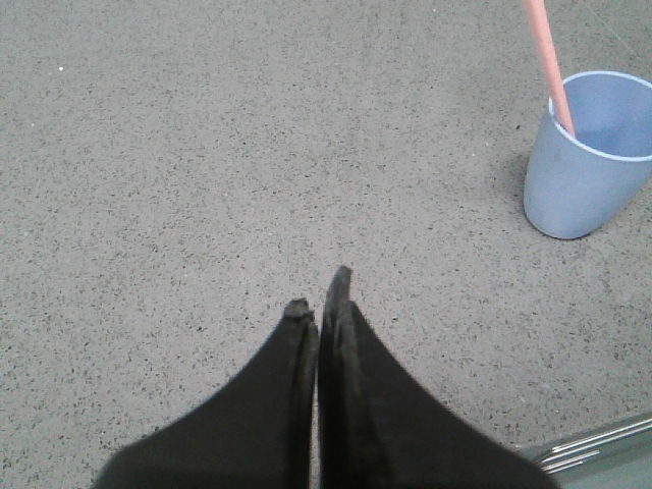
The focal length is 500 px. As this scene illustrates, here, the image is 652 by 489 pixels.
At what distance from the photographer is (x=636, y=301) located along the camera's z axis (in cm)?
34.9

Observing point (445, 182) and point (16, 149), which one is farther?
point (16, 149)

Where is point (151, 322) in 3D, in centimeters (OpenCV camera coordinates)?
(-12.5, 7.1, 35.7)

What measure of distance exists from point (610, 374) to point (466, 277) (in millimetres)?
107

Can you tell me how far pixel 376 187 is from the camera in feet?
1.371

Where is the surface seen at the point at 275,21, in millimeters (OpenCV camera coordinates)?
(-57, -223, 561)

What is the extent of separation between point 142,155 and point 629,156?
0.389m

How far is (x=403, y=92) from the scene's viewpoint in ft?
1.587

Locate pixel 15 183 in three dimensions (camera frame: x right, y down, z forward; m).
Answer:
(-0.271, -0.033, 0.439)

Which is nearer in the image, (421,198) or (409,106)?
(421,198)

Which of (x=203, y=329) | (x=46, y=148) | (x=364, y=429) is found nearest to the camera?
(x=364, y=429)

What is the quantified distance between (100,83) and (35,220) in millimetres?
172

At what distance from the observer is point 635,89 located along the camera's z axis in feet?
1.074

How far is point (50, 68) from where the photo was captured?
53.0cm

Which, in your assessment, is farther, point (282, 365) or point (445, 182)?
point (445, 182)

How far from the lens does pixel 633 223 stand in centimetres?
38.5

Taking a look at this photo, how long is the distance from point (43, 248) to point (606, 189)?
0.409 m

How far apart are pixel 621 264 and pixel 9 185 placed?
1.636ft

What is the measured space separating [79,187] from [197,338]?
185 mm

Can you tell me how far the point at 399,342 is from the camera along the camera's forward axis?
1.113ft

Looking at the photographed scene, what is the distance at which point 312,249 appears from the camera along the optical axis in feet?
1.266

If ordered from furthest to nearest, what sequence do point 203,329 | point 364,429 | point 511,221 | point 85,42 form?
point 85,42
point 511,221
point 203,329
point 364,429

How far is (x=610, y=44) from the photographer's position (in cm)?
51.0
